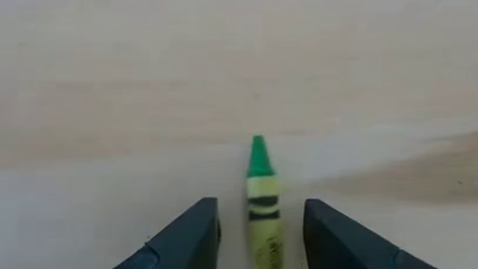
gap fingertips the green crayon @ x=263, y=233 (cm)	1.4
